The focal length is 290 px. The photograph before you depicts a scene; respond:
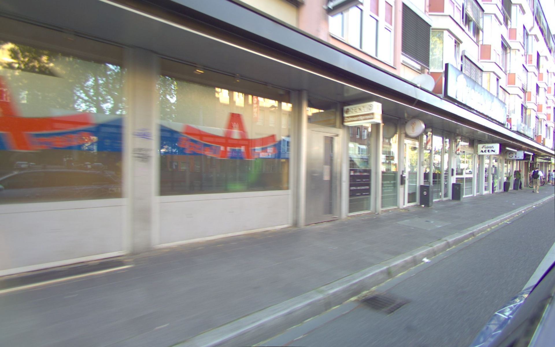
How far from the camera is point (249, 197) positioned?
5630 millimetres

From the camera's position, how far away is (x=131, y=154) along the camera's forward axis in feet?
13.8

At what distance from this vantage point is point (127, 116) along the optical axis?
4.19 metres

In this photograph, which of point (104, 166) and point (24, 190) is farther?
point (104, 166)

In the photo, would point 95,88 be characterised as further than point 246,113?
No

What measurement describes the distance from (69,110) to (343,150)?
19.0 ft

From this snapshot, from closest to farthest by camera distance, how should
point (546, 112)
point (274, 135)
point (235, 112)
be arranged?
point (235, 112) → point (274, 135) → point (546, 112)

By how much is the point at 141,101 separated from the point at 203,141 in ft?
3.84

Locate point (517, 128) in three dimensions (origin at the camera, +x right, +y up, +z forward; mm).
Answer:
(14773, 2424, 17372)

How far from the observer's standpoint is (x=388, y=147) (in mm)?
9150

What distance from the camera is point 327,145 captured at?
702 cm

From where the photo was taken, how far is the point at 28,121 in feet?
11.4

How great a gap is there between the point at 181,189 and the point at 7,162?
2.16 meters

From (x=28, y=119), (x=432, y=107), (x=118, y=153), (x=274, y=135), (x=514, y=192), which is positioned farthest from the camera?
(x=514, y=192)

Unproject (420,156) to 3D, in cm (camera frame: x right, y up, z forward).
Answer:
(545, 48, 1069)

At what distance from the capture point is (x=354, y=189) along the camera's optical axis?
786cm

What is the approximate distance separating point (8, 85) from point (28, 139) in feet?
2.07

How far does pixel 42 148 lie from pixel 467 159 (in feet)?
58.7

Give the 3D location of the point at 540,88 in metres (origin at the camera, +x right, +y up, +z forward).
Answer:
(25.04, 7.36, 26.93)

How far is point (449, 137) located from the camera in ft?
42.0

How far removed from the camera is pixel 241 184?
18.9 ft

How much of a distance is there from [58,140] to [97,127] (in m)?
0.48

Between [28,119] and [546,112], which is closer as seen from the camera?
[28,119]
